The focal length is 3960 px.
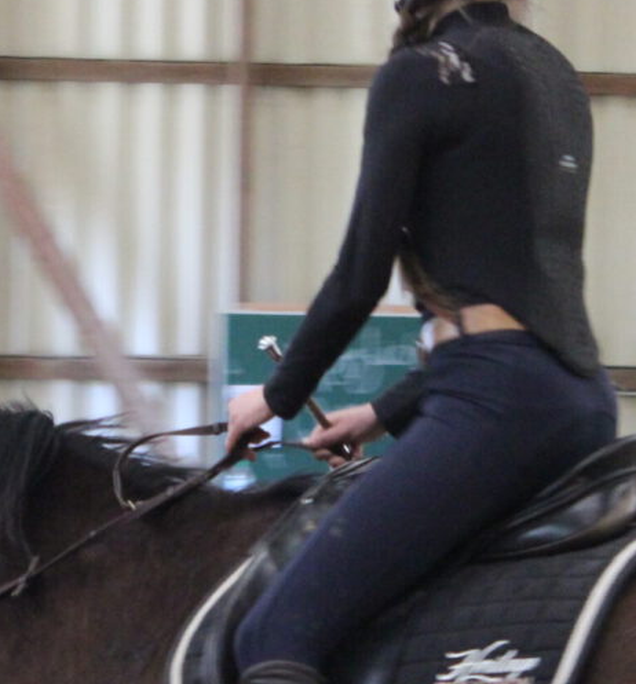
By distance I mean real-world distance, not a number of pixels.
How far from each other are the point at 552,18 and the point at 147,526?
51.8 ft

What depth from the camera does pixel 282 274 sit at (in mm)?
22450

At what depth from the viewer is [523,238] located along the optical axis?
19.4ft

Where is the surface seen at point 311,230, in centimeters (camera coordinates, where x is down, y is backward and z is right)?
(-63, -2243, -4)

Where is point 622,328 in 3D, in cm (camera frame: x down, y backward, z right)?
(-8, -2278, 175)

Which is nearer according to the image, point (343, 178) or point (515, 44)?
point (515, 44)

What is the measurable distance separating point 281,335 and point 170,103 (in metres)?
2.03

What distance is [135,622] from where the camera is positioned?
663 cm

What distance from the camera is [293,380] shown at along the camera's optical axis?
20.5 feet

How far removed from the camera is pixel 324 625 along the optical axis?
19.2ft

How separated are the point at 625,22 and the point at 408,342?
3221mm

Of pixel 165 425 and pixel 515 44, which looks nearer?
pixel 515 44

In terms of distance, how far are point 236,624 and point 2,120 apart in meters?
16.2

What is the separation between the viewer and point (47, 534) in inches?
274

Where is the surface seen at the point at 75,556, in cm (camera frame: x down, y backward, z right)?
(37, -688, -42)

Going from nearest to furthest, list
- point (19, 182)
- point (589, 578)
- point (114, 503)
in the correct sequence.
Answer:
point (589, 578), point (114, 503), point (19, 182)

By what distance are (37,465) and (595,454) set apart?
1346 millimetres

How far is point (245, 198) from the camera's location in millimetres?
22121

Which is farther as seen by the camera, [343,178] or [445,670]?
[343,178]

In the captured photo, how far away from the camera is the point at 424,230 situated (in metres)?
6.06

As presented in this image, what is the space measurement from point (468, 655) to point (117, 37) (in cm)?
1665

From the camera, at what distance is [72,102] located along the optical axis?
2214cm

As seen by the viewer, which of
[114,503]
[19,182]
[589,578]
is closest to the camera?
[589,578]
